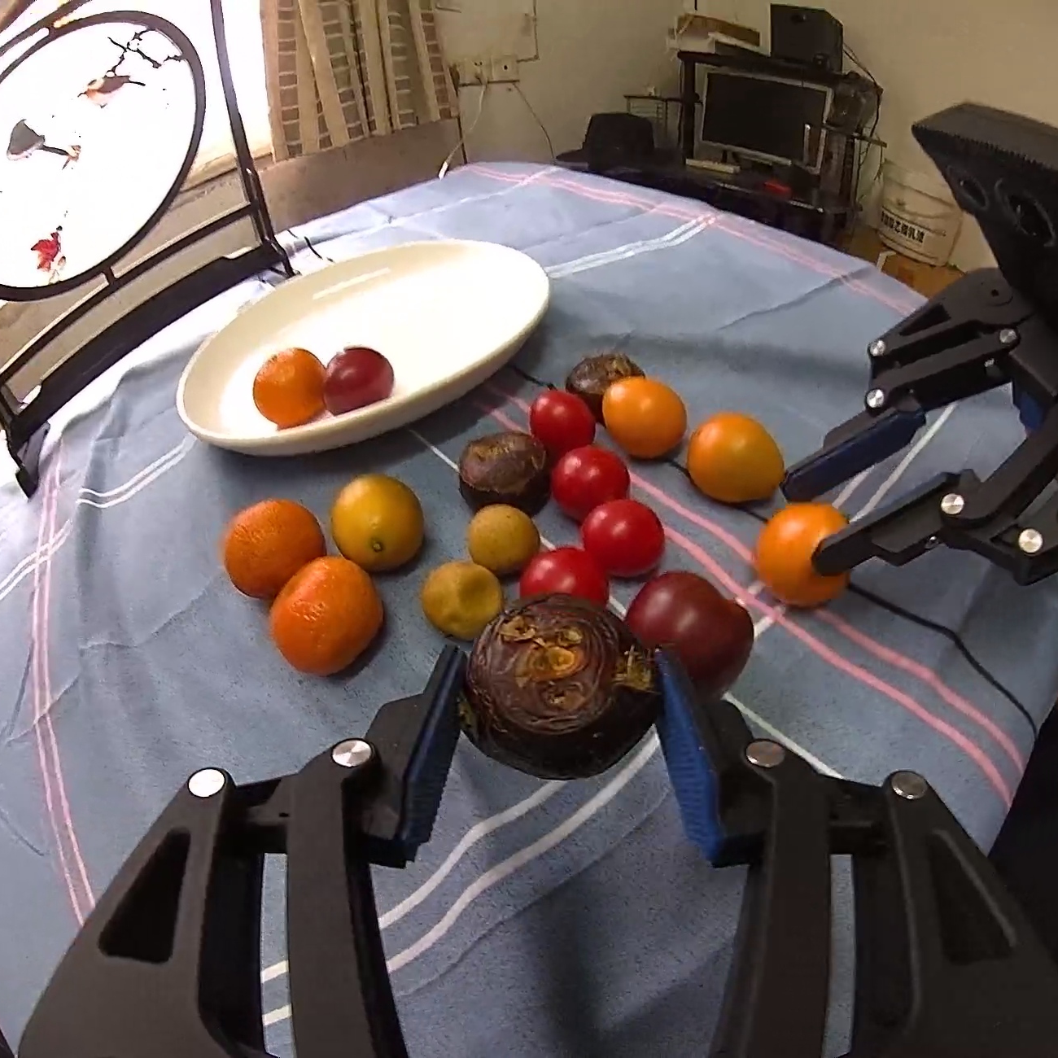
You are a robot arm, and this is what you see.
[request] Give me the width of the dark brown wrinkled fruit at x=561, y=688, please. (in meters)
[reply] 0.042
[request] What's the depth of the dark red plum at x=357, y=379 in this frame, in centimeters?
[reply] 22.5
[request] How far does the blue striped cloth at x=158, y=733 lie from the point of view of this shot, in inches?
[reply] 5.6
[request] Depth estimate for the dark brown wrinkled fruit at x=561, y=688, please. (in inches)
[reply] 3.9
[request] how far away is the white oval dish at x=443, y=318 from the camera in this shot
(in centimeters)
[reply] 32.1
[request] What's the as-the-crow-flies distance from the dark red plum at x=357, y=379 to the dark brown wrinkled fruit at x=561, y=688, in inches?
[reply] 7.7
